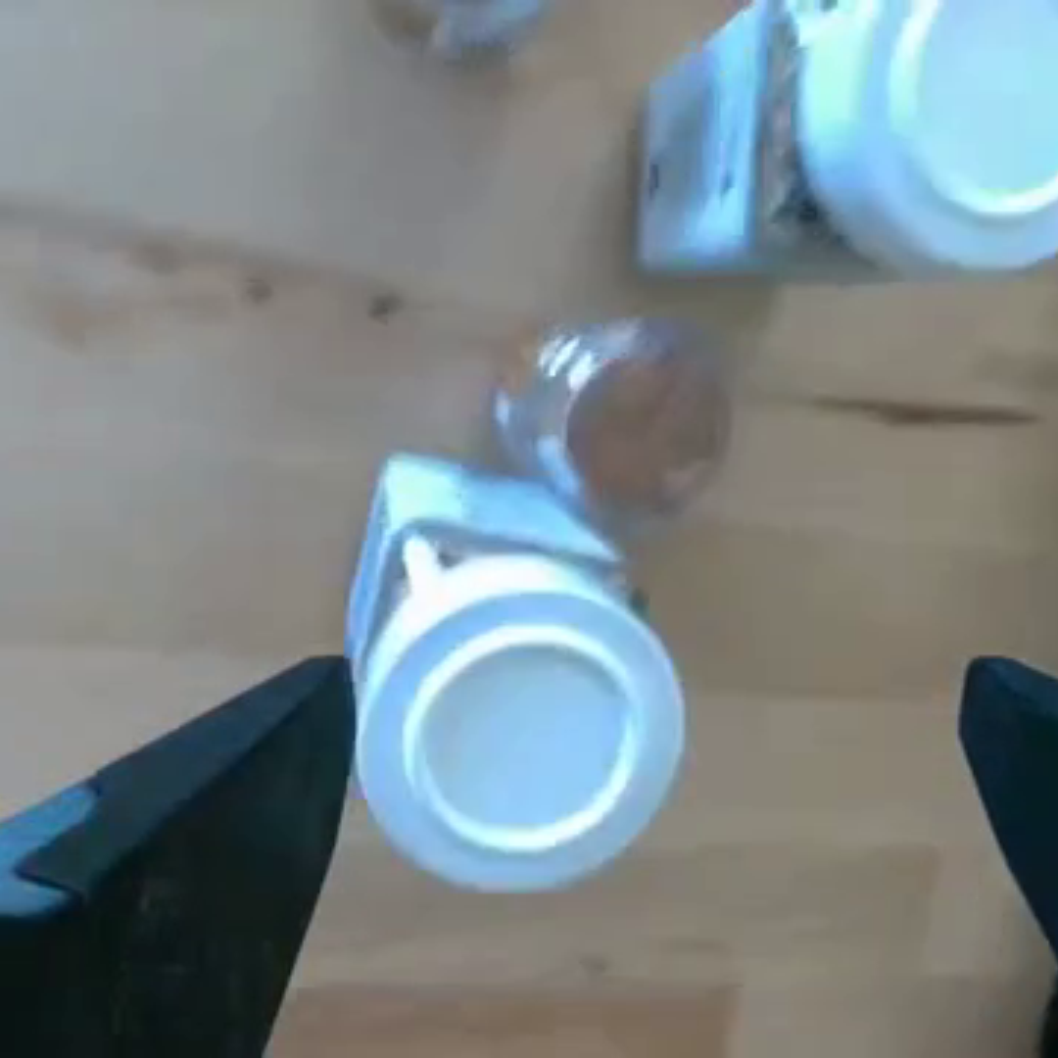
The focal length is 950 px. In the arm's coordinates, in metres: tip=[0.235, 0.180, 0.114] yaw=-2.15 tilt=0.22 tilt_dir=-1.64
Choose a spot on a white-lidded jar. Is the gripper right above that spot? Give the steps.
White-lidded jar: pixel (509, 721)
Spot straight below the gripper: (625, 634)
Error right in the picture ≈ -0.016 m
Error up in the picture ≈ -0.010 m
Picture right, in the arm's axes = (cos(yaw), sin(yaw)) = (cos(-2.15), sin(-2.15)) = (-0.547, -0.837)
Picture up, in the arm's axes = (-sin(yaw), cos(yaw)) = (0.837, -0.547)
Move = error right · picture right + error up · picture up = -0.016 · (-0.547, -0.837) + (-0.010) · (0.837, -0.547) = (0.000, 0.019) m
Goal = tip + move = (0.235, 0.180) + (0.000, 0.019) = (0.235, 0.199) m
Distance to move = √(0.000² + 0.019²) = 0.019 m
Lined up (within 0.02 m)? 0.019 < 0.02, so yes
